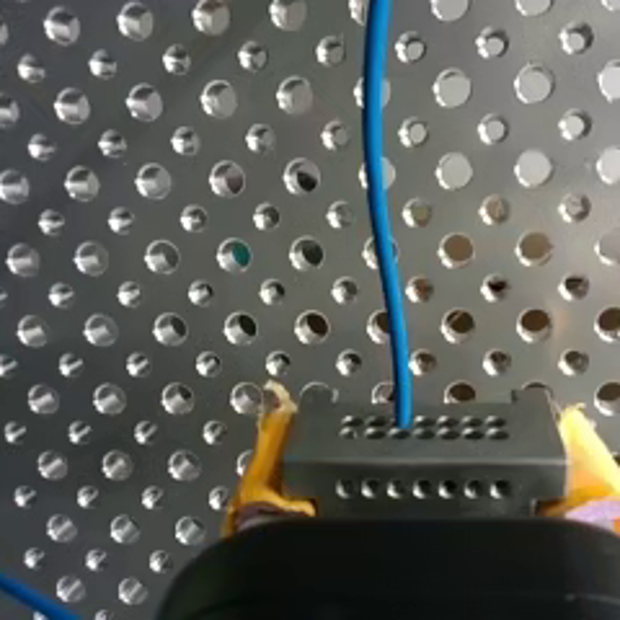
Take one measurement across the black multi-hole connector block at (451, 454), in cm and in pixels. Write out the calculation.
Real span ≈ 4.1 cm
Opposite edges: (285, 457), (564, 453)
Span in pixels = √((564 − 285)² + (457 − 453)²) = 279 px
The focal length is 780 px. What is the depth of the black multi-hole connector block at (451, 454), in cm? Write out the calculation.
Depth = focal length × real span ÷ span in pixels = 780 × 4.1 ÷ 279 = 11.5 cm
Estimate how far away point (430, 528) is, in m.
0.078
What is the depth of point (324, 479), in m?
0.114
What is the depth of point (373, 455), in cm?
11.4
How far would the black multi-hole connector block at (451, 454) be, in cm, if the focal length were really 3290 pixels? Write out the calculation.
Depth = focal length × real span ÷ span in pixels = 3290 × 4.1 ÷ 279 = 48.3 cm
